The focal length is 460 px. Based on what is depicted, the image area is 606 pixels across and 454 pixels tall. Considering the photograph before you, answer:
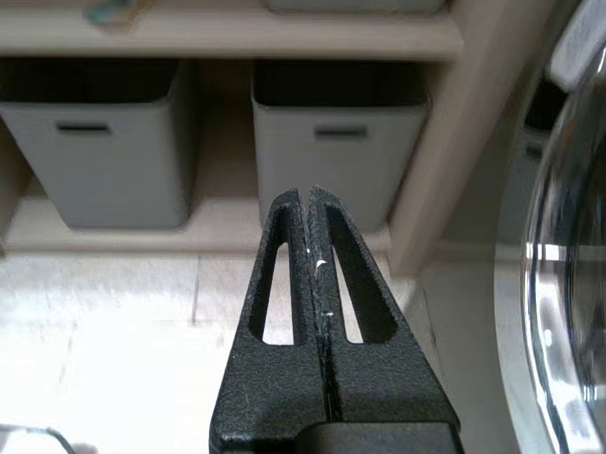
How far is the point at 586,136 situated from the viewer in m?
0.351

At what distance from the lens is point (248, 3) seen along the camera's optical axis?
585 millimetres

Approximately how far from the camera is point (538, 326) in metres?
0.396

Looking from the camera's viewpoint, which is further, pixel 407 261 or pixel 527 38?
pixel 407 261

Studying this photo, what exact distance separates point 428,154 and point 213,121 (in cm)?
53.4

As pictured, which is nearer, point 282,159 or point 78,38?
point 78,38

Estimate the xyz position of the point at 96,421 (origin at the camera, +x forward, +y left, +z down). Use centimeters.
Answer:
(66.8, 31.1, 29.2)

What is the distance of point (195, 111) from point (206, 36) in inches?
12.93

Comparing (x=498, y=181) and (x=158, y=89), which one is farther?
(x=158, y=89)

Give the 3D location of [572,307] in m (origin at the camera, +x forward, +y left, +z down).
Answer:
(0.385, -0.215, 0.064)

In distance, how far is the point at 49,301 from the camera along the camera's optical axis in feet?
2.550

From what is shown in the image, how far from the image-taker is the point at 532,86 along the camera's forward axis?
1.318 ft

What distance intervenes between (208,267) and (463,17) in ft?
1.877

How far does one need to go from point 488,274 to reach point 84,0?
1.943 ft

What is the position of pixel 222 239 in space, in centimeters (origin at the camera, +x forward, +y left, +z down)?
(85.0, 15.3, 2.2)

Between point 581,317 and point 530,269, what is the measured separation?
51 millimetres

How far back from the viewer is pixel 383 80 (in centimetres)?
79.8

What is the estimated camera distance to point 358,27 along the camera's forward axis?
0.568m

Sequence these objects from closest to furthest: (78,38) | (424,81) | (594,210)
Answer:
(594,210) < (78,38) < (424,81)

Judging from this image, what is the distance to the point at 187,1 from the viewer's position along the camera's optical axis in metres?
0.584

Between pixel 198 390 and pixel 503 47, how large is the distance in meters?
0.619

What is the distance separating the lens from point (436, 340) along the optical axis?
626mm

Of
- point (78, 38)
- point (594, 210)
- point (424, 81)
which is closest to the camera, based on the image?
point (594, 210)
